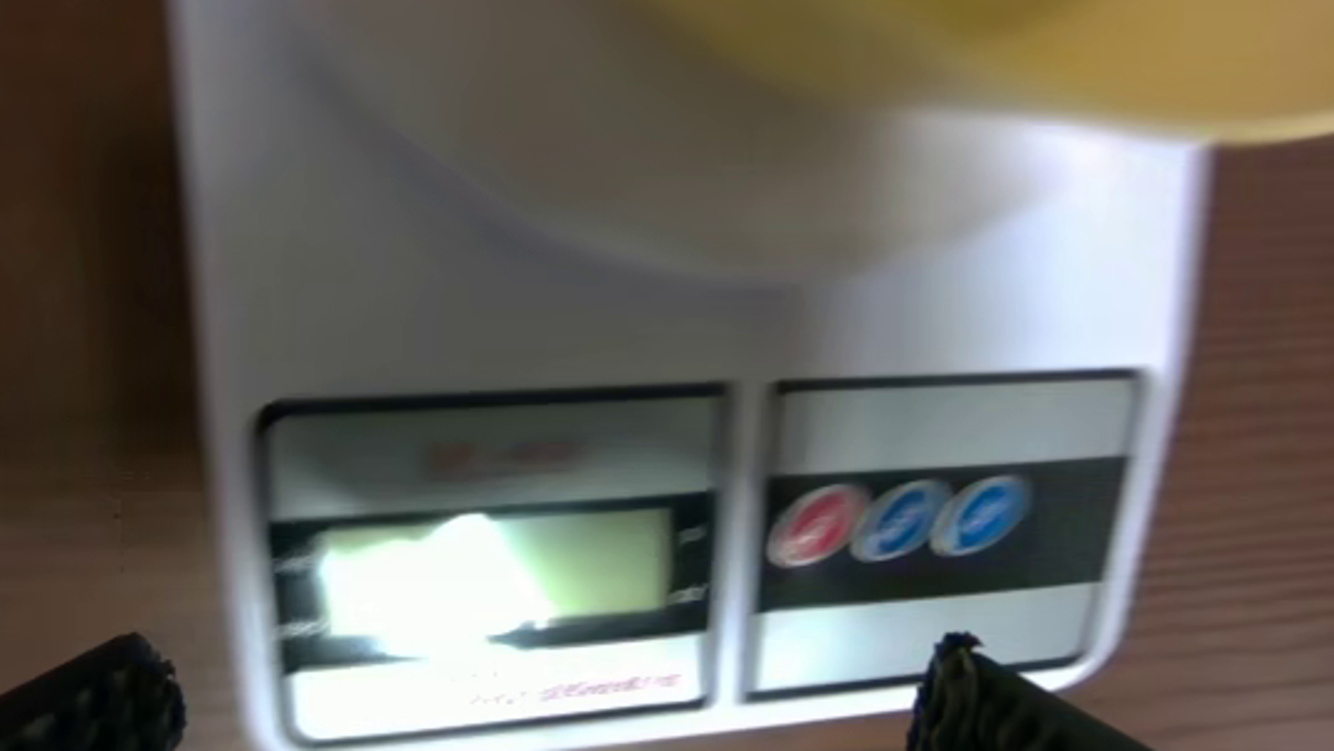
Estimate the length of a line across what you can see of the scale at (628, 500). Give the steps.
Actual size ≈ 15.2 cm
Edges: (203, 370), (1182, 370)
Size in the image = 1182 - 203 = 979 px
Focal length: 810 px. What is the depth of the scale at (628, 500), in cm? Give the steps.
Distance = focal length × actual size / size in the image = 810 × 15.2 / 979 = 12.6 cm
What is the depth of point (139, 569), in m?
0.128
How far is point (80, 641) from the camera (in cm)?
12.8
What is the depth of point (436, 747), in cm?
12.5
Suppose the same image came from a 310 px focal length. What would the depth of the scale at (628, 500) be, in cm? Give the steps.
Distance = focal length × actual size / size in the image = 310 × 15.2 / 979 = 4.8 cm
